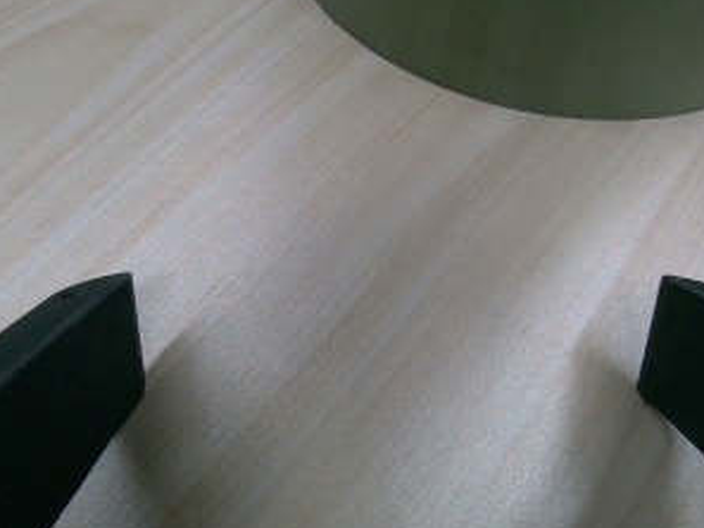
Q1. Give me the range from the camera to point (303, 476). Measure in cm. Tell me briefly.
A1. 9.0 centimeters or so.

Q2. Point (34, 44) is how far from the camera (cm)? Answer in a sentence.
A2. I'd say 13.5 centimeters.

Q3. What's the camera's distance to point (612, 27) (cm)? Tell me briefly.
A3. Approximately 9.9 centimeters.

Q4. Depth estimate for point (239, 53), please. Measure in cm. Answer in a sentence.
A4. The camera is 13.4 centimeters from point (239, 53).

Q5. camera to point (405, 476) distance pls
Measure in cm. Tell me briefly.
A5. 9.1 centimeters, roughly.

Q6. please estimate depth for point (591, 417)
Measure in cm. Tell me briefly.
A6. 9.6 centimeters, roughly.

